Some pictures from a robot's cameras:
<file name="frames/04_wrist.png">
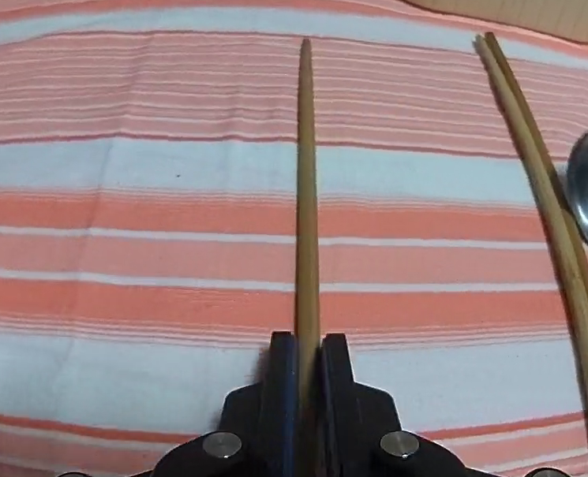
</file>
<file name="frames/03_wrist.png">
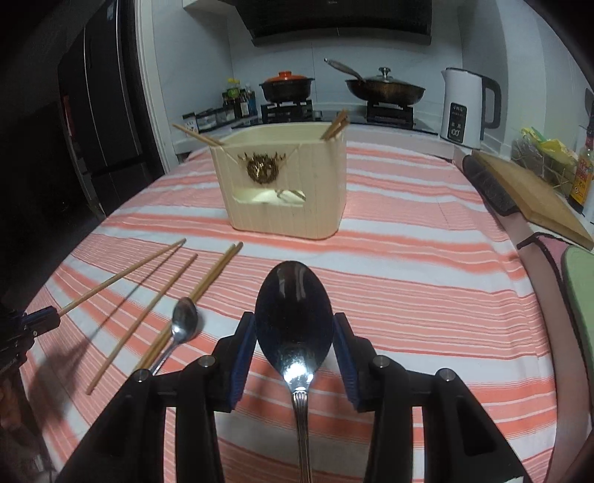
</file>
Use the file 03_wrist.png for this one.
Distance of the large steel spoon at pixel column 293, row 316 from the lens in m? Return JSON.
{"estimate_m": 0.105}
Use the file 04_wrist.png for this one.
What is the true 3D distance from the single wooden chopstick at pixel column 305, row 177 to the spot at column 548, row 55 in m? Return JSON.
{"estimate_m": 0.192}
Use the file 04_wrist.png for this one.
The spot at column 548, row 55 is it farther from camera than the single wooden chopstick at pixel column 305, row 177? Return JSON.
{"estimate": true}
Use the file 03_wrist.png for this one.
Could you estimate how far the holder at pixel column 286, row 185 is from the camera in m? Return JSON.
{"estimate_m": 0.247}
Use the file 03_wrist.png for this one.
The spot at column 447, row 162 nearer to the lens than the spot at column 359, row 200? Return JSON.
{"estimate": false}
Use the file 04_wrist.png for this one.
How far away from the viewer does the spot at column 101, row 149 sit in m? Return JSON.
{"estimate_m": 0.167}
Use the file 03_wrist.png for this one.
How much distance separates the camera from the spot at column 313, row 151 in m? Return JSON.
{"estimate_m": 0.212}
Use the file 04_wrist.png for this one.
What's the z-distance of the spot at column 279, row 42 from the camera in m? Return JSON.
{"estimate_m": 0.222}
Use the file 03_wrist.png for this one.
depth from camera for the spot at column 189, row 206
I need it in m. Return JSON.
{"estimate_m": 0.398}
